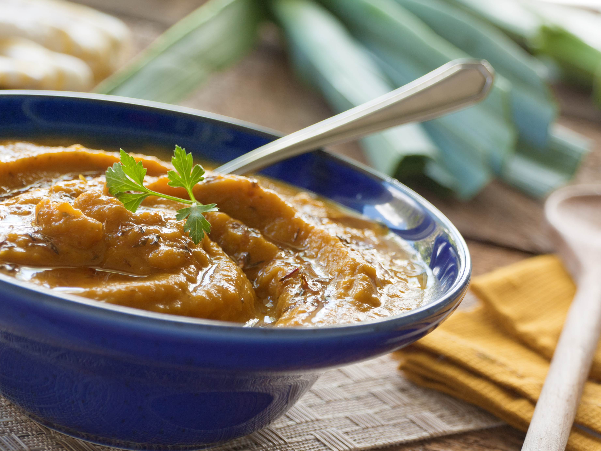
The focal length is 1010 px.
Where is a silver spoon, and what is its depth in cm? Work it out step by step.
Position in the image: (381, 113)
Opposite edges: (218, 172), (492, 71)
Size in pixels = √((492 - 218)² + (172 - 71)²) = 292 px
True size ≈ 11.9 cm
Distance = focal length · true size / size in pixels = 1010 · 11.9 / 292 = 41.2 cm
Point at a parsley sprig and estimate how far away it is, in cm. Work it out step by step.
Position in the image: (181, 177)
Opposite edges: (109, 167), (217, 211)
Size in pixels = √((217 - 109)² + (211 - 167)²) = 117 px
True size ≈ 3.9 cm
Distance = focal length · true size / size in pixels = 1010 · 3.9 / 117 = 33.7 cm
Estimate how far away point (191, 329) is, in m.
0.266
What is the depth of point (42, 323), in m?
0.267
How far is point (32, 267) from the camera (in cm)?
30.9
